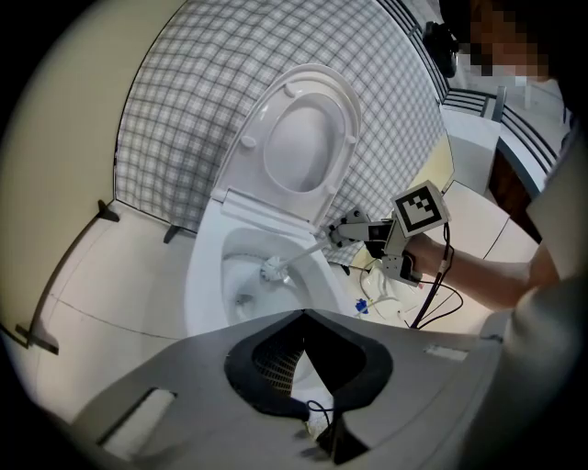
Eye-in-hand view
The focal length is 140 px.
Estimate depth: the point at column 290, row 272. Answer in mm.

472 millimeters

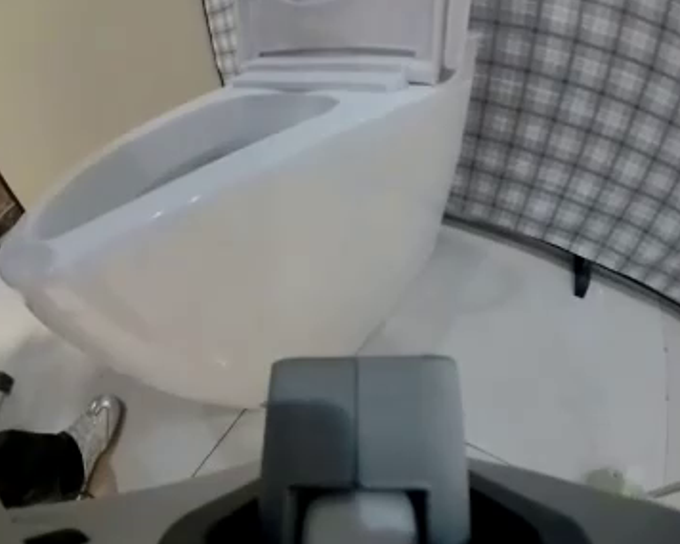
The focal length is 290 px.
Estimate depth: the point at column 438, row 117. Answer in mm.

359 millimeters

